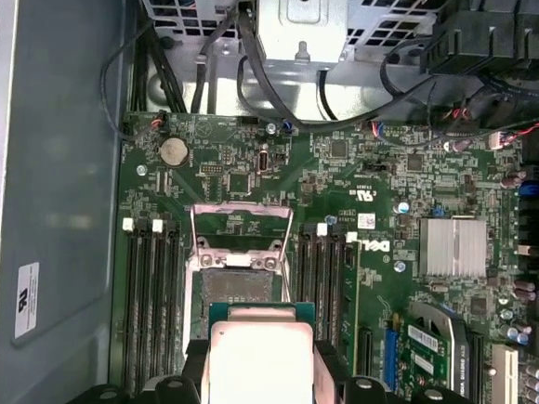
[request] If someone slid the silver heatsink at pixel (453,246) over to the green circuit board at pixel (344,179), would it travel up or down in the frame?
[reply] Up
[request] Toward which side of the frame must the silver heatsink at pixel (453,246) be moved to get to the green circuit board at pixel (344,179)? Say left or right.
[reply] Left
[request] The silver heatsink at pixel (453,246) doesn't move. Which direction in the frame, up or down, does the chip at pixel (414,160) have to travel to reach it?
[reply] Down
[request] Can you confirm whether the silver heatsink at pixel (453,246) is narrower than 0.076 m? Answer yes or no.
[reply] Yes
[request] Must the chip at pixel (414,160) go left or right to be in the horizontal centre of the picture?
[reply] Left
